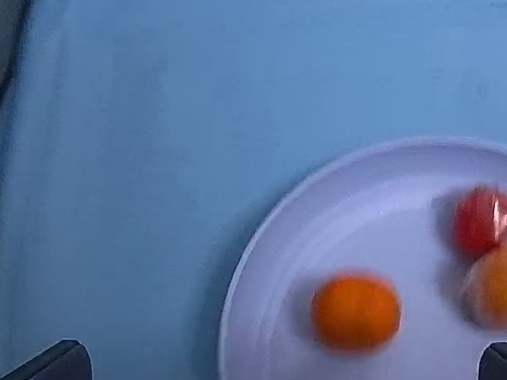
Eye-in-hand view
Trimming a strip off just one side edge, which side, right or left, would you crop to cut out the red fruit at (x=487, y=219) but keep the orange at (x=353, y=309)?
right
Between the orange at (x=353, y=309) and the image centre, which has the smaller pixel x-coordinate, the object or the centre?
the centre
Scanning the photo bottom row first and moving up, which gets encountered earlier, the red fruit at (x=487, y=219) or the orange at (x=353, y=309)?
the orange
